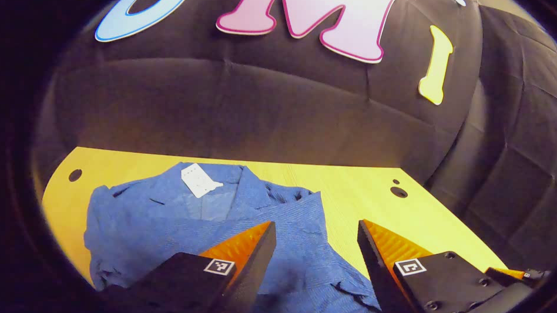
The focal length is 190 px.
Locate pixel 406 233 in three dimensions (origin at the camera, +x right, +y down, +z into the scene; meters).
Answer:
(0.295, 0.211, 0.333)

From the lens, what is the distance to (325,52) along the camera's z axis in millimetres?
314

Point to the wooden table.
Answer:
(362, 191)

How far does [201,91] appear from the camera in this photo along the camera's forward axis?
0.338 meters

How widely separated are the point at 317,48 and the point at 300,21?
7.5 cm

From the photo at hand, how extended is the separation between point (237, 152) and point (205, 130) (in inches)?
3.79

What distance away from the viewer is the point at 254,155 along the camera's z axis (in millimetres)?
448

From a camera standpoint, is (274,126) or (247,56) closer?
(247,56)

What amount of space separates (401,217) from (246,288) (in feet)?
1.531

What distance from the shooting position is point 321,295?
19.2 centimetres

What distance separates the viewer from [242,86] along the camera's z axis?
1.128 ft

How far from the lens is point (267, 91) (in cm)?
35.5

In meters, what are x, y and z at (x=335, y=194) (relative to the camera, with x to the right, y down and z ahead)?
(0.135, 0.106, 0.430)

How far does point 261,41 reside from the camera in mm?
287

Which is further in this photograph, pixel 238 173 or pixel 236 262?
pixel 238 173

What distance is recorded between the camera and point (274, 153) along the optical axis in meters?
0.455

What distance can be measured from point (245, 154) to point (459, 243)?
2.202ft
